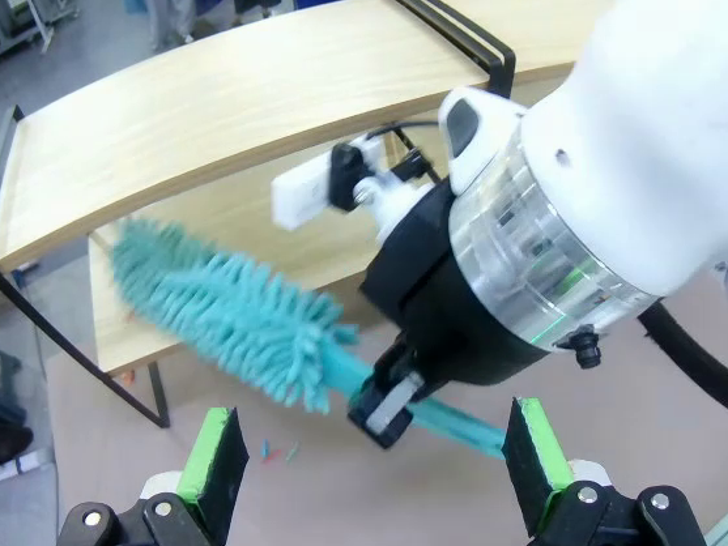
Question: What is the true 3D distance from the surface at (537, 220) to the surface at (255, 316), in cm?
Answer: Somewhere around 24.7 cm.

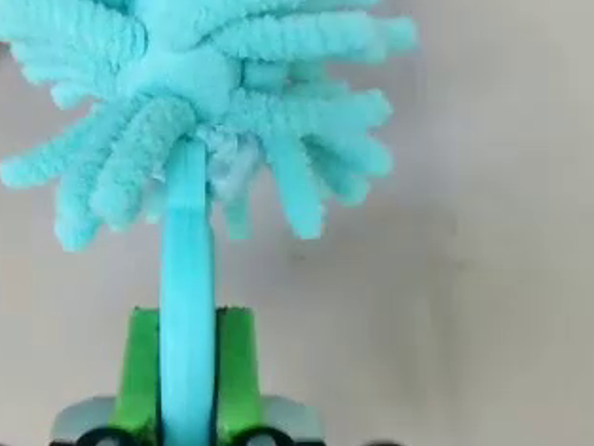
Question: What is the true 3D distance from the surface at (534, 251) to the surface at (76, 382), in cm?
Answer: Somewhere around 25.5 cm.

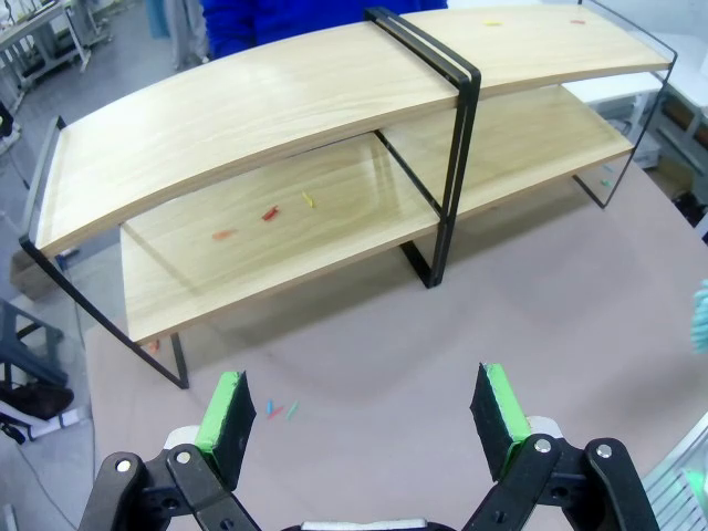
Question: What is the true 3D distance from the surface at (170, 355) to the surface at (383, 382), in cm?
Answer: Somewhere around 32.7 cm.

